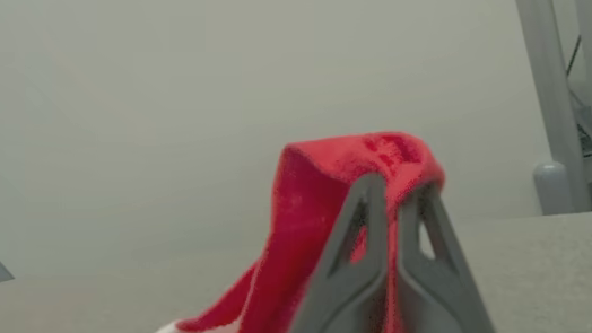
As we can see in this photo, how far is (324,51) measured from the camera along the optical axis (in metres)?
0.608

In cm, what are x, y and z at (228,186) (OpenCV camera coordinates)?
(-8.6, 2.6, 76.7)

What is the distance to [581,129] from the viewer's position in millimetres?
566

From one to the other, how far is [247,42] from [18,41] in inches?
12.08

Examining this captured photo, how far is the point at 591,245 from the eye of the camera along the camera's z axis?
0.301 metres

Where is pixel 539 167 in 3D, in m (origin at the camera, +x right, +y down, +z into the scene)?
(0.271, 0.002, 0.594)

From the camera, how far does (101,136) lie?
31.14 inches

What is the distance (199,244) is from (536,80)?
1.742ft

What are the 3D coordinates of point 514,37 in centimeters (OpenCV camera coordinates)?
(21.6, -12.8, 52.7)

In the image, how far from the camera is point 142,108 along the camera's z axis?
29.17 inches

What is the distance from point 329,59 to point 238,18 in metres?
0.107

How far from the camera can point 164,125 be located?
0.745 meters

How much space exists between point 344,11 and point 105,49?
30.3cm

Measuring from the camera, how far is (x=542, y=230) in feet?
1.085

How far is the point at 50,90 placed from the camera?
775 mm

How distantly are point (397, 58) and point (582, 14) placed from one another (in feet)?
0.621

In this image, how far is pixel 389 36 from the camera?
571mm

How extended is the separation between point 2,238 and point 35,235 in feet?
0.249
